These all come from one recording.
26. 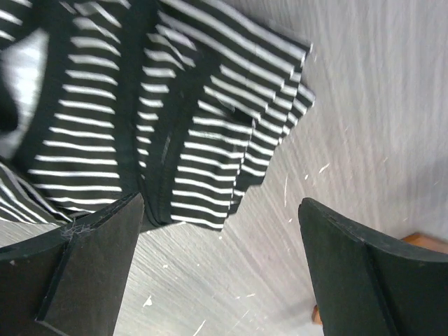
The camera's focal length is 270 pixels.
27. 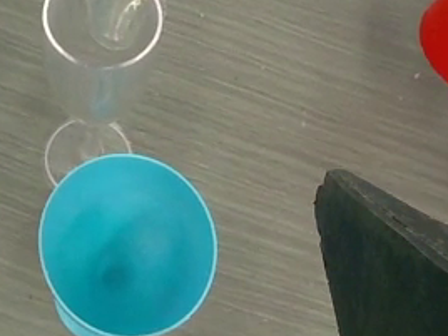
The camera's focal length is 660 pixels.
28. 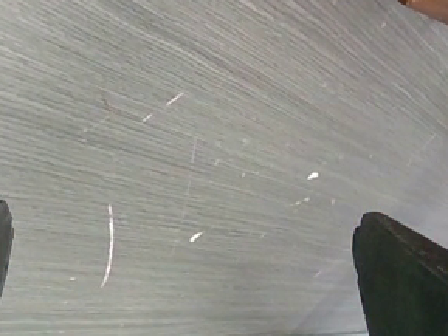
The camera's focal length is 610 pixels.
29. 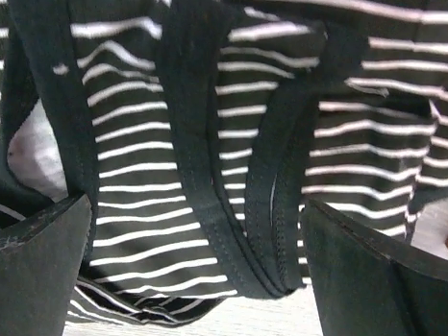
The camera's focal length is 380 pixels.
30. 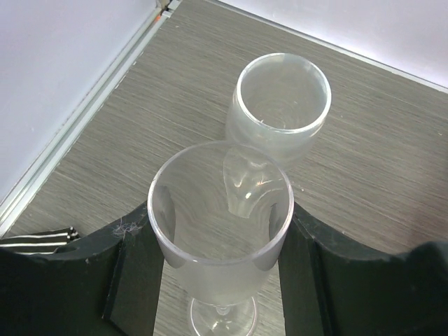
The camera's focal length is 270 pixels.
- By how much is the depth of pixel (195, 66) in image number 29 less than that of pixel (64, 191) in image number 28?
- 21.8cm
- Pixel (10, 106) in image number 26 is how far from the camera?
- around 14.6cm
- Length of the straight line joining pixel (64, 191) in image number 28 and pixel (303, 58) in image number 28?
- around 15.7cm
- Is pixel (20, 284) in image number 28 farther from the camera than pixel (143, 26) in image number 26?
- yes
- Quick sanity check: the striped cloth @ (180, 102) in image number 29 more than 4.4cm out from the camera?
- yes
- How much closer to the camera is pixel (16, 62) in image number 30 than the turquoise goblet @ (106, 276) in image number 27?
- 10.5cm
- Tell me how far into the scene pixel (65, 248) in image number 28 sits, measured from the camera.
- around 34.5cm
